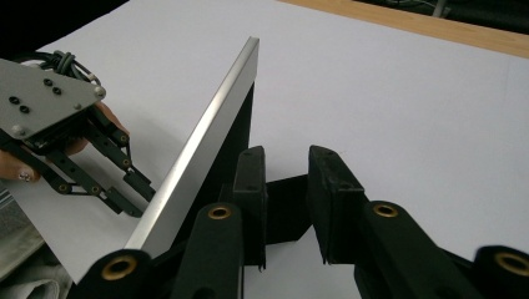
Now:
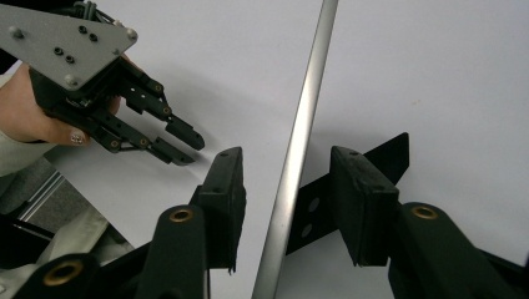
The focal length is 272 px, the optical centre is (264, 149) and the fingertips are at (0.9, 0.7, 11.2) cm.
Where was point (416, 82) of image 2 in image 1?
[344, 135]
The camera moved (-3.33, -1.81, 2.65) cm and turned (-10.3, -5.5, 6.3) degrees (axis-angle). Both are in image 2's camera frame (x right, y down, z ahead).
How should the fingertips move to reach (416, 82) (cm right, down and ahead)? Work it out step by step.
Match in image 1: (344, 135)
Lens distortion: small
Without the rotation = (344, 135) rotated by (10.3, 5.5, -6.3) degrees = (371, 73)
Disparity in x = 371 - 416 = -45 px
Pixels from centre = 371 - 264 = 107 px
Depth = (focal length * move right - pixels from centre * move ahead) / disparity = (272 * (-3.33) - 107 * 2.65) / (-45) = (-905.76 - 283.55) / (-45) = -1189.31 / (-45) = 26.4 cm
Right of the camera = (x - centre x) * depth / focal length = (416 - 264) * 26.4 / 272 = 14.8 cm
Down from the camera = (y - centre y) * depth / focal length = (82 - 149) * 26.4 / 272 = -6.5 cm
Offset = (right, down, depth) - fingertips = (14.8, -6.5, 26.4) - (0.9, 0.7, 11.2) = (13.9, -7.2, 15.2) cm
Is that point where the fingertips would close? no
